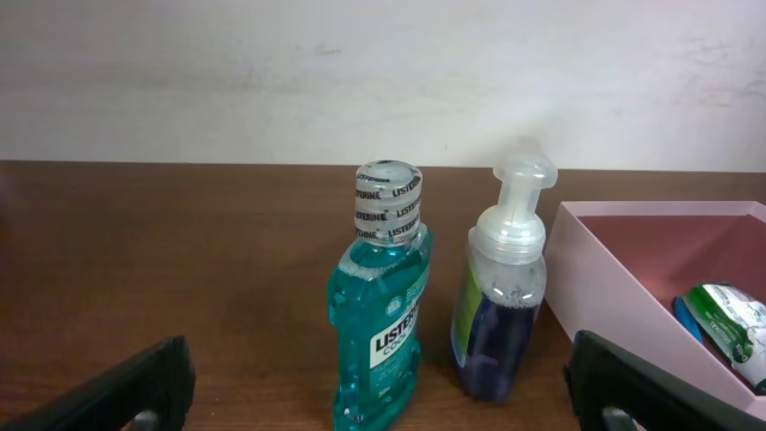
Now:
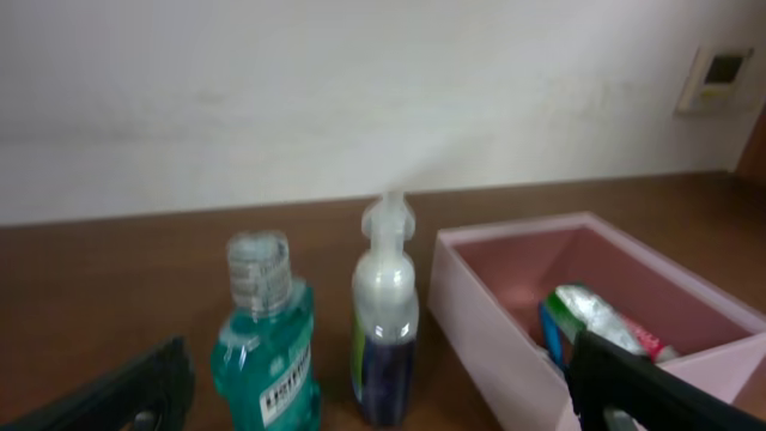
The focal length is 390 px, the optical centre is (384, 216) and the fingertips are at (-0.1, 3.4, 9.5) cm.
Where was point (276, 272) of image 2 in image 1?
[407, 199]
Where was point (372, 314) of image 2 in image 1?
[493, 270]
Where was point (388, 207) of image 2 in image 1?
[527, 153]
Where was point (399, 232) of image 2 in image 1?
[538, 180]
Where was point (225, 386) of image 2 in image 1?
[339, 315]
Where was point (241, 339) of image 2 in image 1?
[360, 268]
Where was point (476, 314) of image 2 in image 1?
[607, 294]
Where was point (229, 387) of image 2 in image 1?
[342, 317]
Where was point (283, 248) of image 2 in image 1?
[417, 174]
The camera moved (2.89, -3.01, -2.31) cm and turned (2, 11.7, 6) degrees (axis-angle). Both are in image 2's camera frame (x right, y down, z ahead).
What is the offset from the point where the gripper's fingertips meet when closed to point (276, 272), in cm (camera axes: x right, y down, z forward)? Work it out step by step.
Match in image 1: (407, 199)
Lens distortion: small
With the camera's turn undone = (407, 199) rotated by (-2, -11.7, -6) degrees = (326, 214)
Shift in y = 214 - 272 = -58 px
Pixels from centre = 214 - 216 = -2 px
Depth = (focal length * move down - pixels from centre * move ahead) / shift = (390 * (-3.01) - (-2) * (-2.31)) / (-58) = (-1173.9 - 4.62) / (-58) = -1178.52 / (-58) = 20.3 cm
Right of the camera = (x - centre x) * depth / focal length = (276 - 384) * 20.3 / 390 = -5.6 cm
Down from the camera = (y - centre y) * depth / focal length = (272 - 216) * 20.3 / 390 = 2.9 cm
From the fingertips = (right, down, depth) - fingertips = (-5.6, 2.9, 20.3) - (-0.1, 3.4, 9.5) = (-5.5, -0.5, 10.8) cm
Between the fingers? no
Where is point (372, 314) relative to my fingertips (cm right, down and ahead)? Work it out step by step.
Match in image 1: (493, 270)
Lens distortion: small
With the camera's turn undone = (493, 270) rotated by (-2, -11.7, -6) degrees = (417, 274)
Shift in x = 417 - 372 = 45 px
Pixels from centre = 417 - 384 = 33 px
Depth = (focal length * move right - pixels from centre * move ahead) / shift = (390 * 2.89 - 33 * (-2.31)) / 45 = (1127.1 - (-76.23)) / 45 = 1203.33 / 45 = 26.7 cm
Right of the camera = (x - centre x) * depth / focal length = (372 - 384) * 26.7 / 390 = -0.8 cm
Down from the camera = (y - centre y) * depth / focal length = (314 - 216) * 26.7 / 390 = 6.7 cm
From the fingertips = (right, down, depth) - fingertips = (-0.8, 6.7, 26.7) - (-0.1, 3.4, 9.5) = (-0.7, 3.3, 17.2) cm
Between the fingers? no
